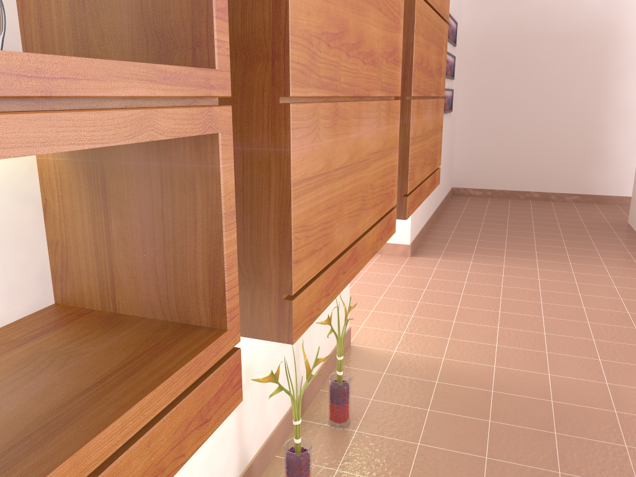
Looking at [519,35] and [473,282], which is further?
[519,35]

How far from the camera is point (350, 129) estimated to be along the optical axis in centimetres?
122

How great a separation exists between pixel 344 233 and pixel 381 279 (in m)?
2.64

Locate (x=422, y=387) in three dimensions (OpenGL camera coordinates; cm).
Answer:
(46, -65, -241)

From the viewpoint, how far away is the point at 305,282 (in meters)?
1.03

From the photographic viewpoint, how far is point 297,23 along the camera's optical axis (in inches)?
35.0

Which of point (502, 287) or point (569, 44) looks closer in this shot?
point (502, 287)

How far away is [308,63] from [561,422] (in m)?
1.86

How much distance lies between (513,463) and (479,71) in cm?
565

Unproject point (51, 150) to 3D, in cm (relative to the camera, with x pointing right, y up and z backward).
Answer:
(-21, 7, -44)

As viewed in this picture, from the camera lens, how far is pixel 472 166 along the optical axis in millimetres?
6940

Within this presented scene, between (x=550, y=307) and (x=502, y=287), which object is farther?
(x=502, y=287)

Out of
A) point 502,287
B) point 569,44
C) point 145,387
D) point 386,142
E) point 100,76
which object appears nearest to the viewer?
point 100,76

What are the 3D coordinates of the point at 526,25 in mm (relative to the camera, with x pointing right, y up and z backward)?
(2409, 2467, -6368)

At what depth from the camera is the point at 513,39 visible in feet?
21.2

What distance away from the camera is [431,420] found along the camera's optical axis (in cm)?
216

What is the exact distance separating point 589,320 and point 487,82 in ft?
14.0

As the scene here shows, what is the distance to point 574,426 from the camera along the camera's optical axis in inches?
83.8

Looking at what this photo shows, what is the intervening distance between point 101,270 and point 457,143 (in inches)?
260

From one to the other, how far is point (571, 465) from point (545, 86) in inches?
218

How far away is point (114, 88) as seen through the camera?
0.50m

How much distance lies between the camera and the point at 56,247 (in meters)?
0.82

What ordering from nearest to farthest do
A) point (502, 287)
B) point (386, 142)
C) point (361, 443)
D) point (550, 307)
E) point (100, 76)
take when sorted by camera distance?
point (100, 76)
point (386, 142)
point (361, 443)
point (550, 307)
point (502, 287)
